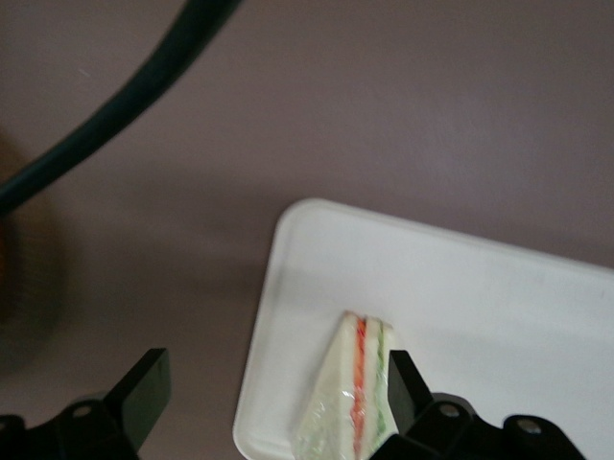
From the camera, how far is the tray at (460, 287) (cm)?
32.3 cm
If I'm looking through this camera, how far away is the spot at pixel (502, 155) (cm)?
30.3 cm
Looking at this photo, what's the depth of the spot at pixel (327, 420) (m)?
0.353 m
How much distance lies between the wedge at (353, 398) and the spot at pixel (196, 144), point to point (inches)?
10.3 in
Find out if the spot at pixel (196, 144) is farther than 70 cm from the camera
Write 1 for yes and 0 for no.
0
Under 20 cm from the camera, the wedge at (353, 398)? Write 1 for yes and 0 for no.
0
